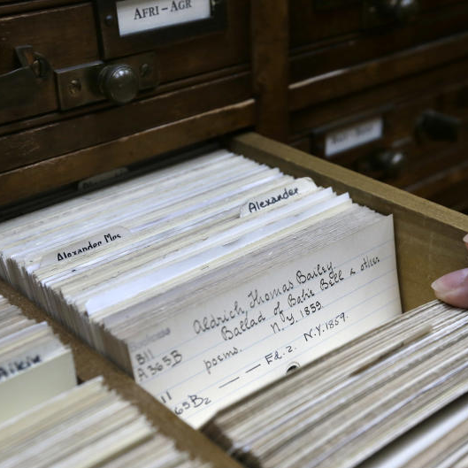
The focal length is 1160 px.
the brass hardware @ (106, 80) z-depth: 66.7 cm
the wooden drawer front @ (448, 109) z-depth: 93.1 cm
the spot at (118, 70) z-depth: 66.8 cm
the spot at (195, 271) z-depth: 61.5 cm
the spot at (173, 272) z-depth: 61.2 cm
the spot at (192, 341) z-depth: 58.5 cm
